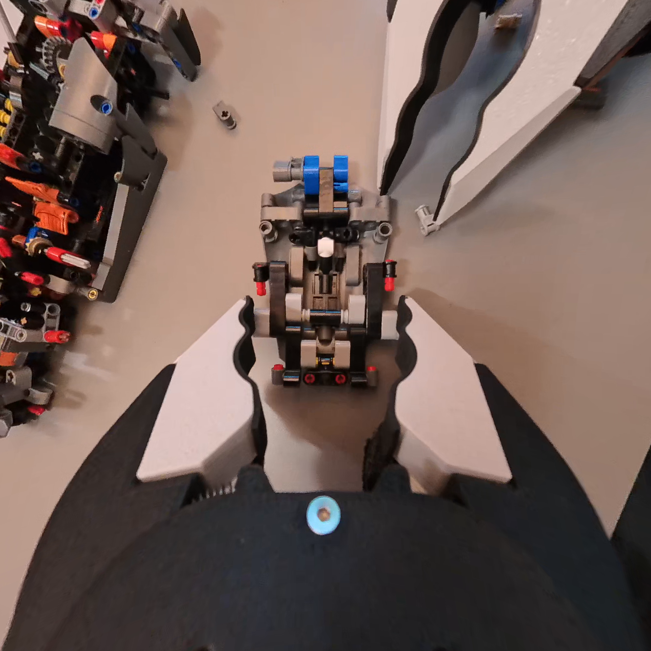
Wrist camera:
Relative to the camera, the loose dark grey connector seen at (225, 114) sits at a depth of 17.0 cm.
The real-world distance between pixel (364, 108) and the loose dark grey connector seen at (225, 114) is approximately 8.6 cm.
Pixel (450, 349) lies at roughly 9.5 cm from the camera.
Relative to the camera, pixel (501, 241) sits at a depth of 15.3 cm.
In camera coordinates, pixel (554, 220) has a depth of 15.0 cm.
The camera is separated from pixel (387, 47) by 11.6 cm.
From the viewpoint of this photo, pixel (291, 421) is 16.0 cm away.
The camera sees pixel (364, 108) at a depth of 16.6 cm.
